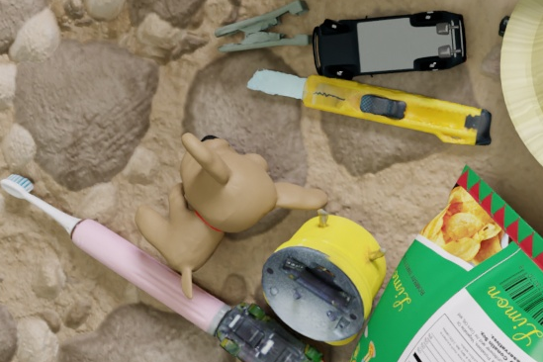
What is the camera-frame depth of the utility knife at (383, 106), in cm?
67.8
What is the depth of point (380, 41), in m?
0.640
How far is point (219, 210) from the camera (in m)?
0.624
